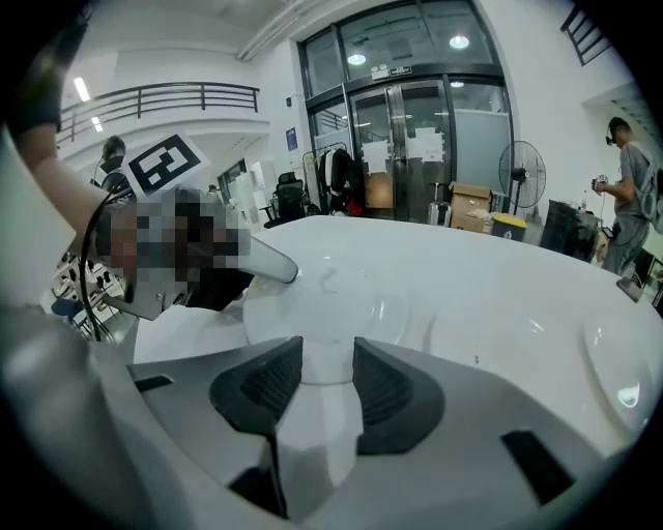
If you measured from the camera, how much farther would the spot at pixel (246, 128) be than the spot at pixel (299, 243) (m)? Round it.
2.2m.

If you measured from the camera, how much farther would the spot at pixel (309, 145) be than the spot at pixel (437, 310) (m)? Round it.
2.7m.

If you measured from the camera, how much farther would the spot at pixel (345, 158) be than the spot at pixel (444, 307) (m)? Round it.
2.2m.

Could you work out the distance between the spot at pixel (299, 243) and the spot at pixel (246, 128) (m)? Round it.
4.1m.

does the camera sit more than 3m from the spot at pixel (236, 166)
Yep.

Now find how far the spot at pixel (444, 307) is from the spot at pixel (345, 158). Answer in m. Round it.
2.8m.

